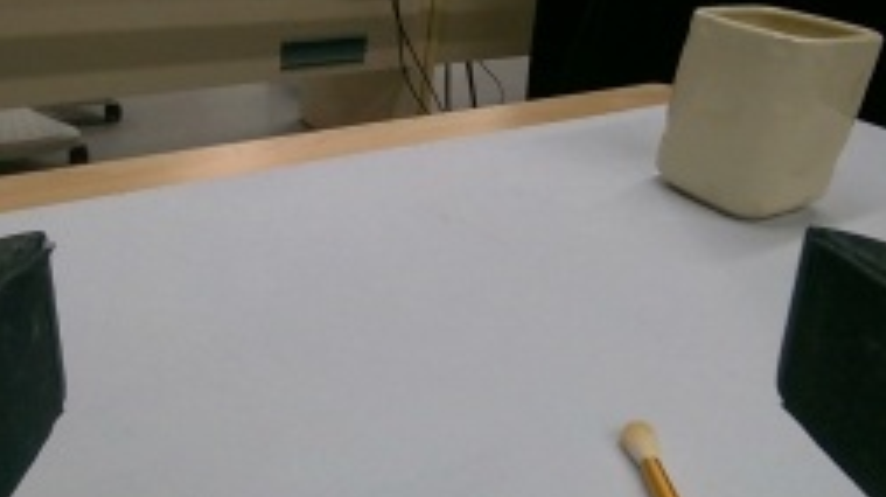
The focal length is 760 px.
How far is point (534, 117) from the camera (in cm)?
64.4
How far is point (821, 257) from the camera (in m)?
0.086
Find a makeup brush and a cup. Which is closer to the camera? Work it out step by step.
Makeup brush: pixel (642, 446), depth ≈ 25.7 cm
Cup: pixel (775, 68), depth ≈ 39.8 cm
Depths: 25.7 < 39.8
Answer: makeup brush
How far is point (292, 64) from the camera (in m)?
1.629
